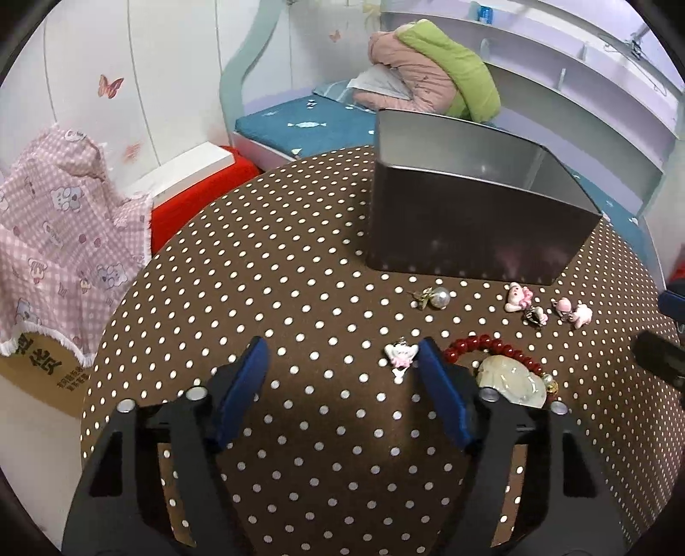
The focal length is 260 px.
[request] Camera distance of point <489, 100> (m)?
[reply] It's about 0.875 m away.
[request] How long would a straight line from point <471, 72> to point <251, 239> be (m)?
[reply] approx 1.250 m
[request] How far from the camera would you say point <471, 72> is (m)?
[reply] Close to 0.799 m.
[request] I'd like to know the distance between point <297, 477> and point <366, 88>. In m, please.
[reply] Somewhere around 1.376 m.
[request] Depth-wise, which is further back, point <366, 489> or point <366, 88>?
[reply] I think point <366, 88>.
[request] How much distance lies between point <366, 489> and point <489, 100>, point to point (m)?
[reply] They're about 1.380 m apart.
